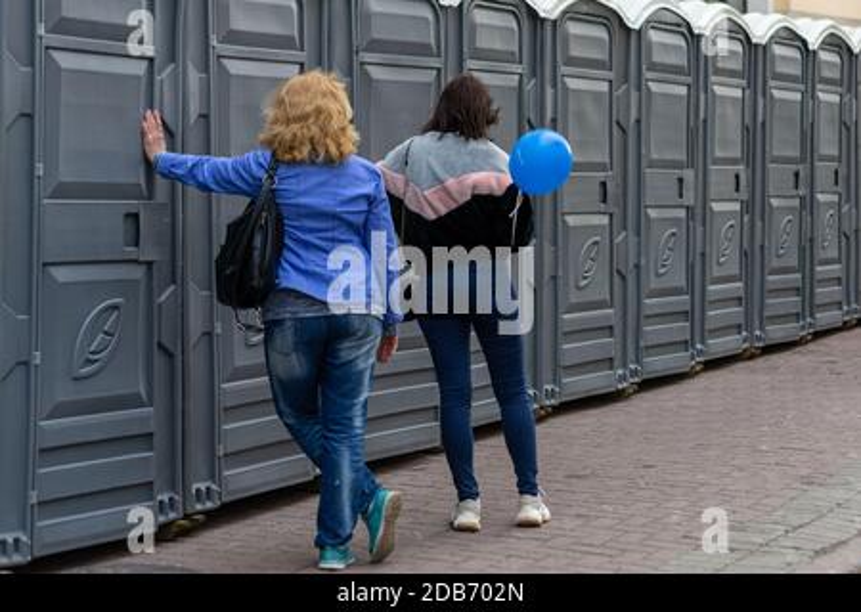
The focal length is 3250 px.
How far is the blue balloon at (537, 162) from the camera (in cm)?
1292.2
